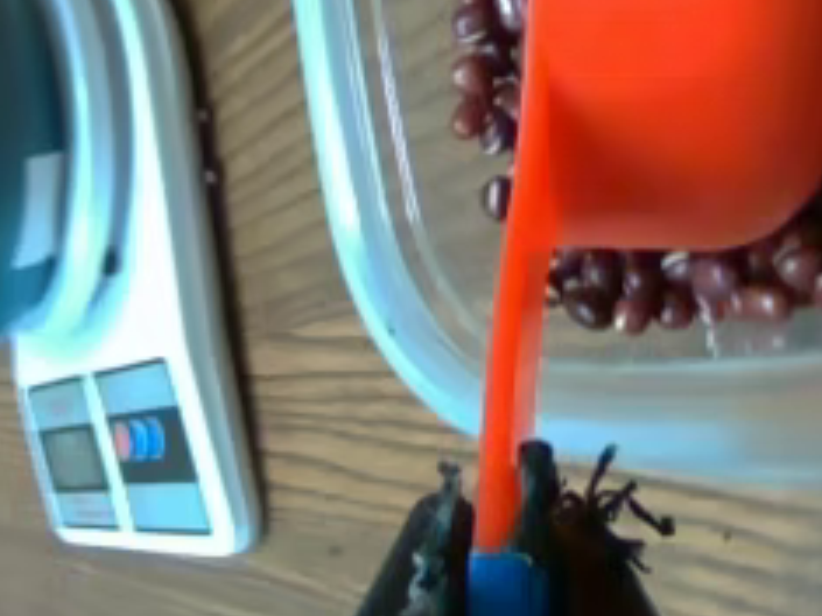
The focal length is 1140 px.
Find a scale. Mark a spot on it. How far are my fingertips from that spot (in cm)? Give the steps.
Where the fingertips would meet: pixel (536, 559), depth ≈ 9.5 cm
Scale: pixel (134, 421), depth ≈ 36.7 cm
Forward = object depth - fingertip depth = 36.7 - 9.5 = 27.2 cm
Right of the fingertips ≈ -13.1 cm
Down from the fingertips ≈ 5.6 cm
Distance = √(forward² + right² + down²) = √(27.2² + (-13.1)² + 5.6²) = 30.7 cm
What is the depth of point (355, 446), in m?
0.307
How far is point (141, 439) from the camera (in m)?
0.368
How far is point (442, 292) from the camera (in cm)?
16.3
